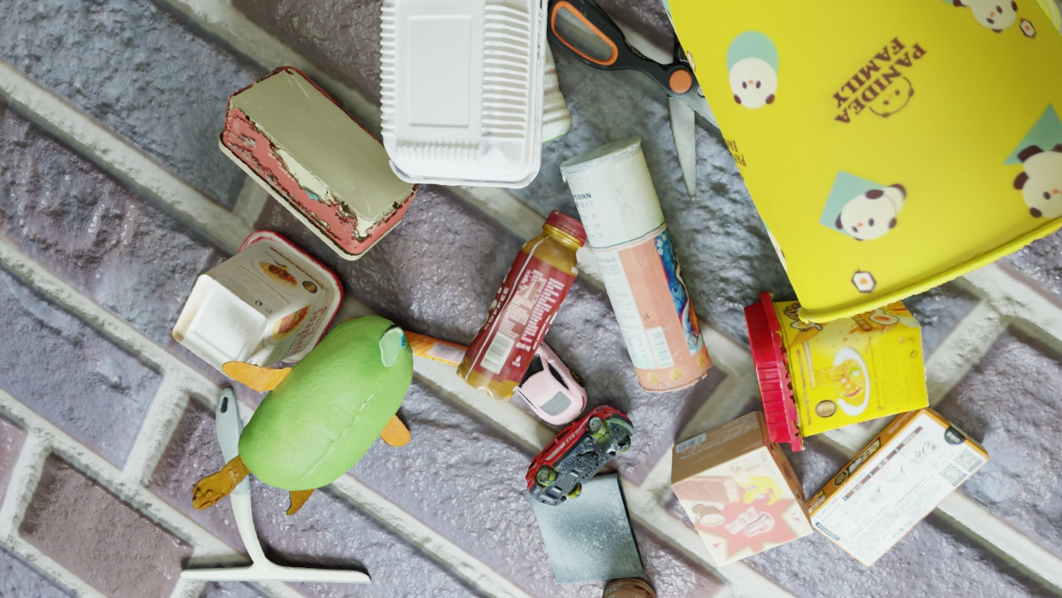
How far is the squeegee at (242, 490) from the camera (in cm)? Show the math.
Edge pixels: (231, 388), (231, 581)
Physical span across the view ≈ 21.5 cm
Span in pixels = 581 - 388 = 193 px
Focal length ≈ 760 px
Depth = focal length · physical span / span in pixels = 760 · 21.5 / 193 = 84.7 cm
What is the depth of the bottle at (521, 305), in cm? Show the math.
Edge pixels: (571, 217), (480, 390)
Physical span across the view ≈ 17.7 cm
Span in pixels = √((571 - 480)² + (390 - 217)²) = 195 px
Depth = focal length · physical span / span in pixels = 760 · 17.7 / 195 = 69.0 cm
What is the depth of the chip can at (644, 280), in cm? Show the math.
Edge pixels: (598, 148), (675, 390)
Physical span across the view ≈ 22.1 cm
Span in pixels = √((675 - 598)² + (390 - 148)²) = 254 px
Depth = focal length · physical span / span in pixels = 760 · 22.1 / 254 = 66.1 cm
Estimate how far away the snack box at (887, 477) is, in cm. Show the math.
Edge pixels: (831, 541), (956, 427)
Physical span across the view ≈ 15.5 cm
Span in pixels = √((956 - 831)² + (541 - 427)²) = 169 px
Depth = focal length · physical span / span in pixels = 760 · 15.5 / 169 = 69.7 cm
